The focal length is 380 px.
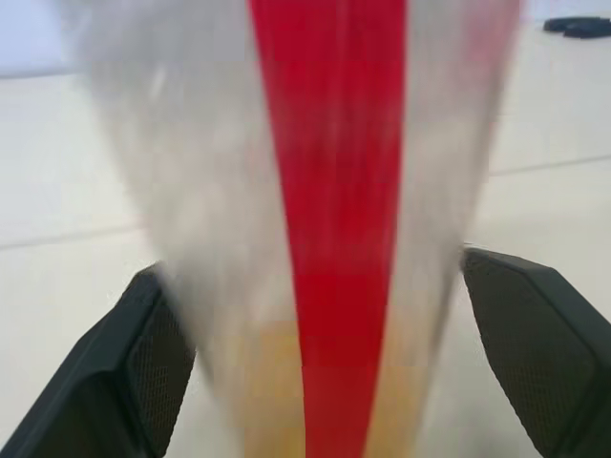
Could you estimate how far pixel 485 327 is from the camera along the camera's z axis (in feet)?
0.272

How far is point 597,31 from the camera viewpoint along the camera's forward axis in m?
0.419

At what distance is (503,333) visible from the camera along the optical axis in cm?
7.7

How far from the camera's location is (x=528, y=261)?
0.260 ft

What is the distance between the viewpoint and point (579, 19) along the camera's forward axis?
44.3cm

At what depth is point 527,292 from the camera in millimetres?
72

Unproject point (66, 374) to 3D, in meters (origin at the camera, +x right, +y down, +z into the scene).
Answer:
(-0.038, 0.022, 0.057)

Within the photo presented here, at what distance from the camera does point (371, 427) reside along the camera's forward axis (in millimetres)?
70

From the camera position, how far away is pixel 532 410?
0.068 meters

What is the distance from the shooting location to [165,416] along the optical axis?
71 mm
